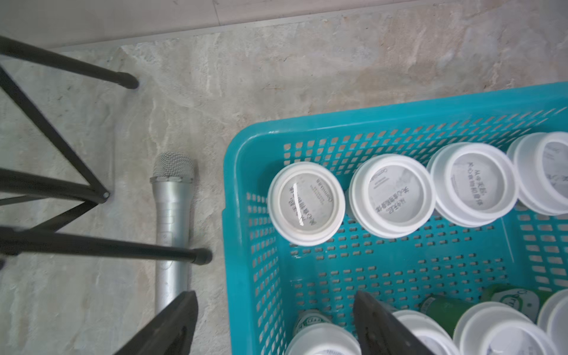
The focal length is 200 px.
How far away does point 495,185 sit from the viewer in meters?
0.17

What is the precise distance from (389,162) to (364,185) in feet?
0.10

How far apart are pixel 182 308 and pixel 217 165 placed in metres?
0.20

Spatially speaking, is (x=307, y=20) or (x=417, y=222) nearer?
(x=417, y=222)

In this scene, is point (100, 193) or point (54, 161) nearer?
point (100, 193)

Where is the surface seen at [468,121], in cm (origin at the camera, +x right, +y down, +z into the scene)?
(16.5, -5.1, 17.1)

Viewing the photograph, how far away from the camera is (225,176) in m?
0.16

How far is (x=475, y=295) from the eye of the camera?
230mm

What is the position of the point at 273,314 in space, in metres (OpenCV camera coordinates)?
(-0.003, 0.114, 0.187)

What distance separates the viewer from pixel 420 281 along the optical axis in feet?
0.77

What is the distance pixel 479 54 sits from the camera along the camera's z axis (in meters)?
0.27

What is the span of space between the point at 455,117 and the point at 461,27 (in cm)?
22.5

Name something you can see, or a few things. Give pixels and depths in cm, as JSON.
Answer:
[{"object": "basket wall", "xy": [234, 215], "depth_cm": 15.1}, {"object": "cup", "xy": [322, 341], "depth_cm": 16.1}, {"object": "grey metal microphone", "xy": [172, 215], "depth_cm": 22.0}]

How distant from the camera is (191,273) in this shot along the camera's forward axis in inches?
9.61

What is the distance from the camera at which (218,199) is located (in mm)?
257

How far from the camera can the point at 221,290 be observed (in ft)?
0.79

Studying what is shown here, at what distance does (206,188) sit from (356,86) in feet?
0.79

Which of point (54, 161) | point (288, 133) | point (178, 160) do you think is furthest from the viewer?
point (54, 161)
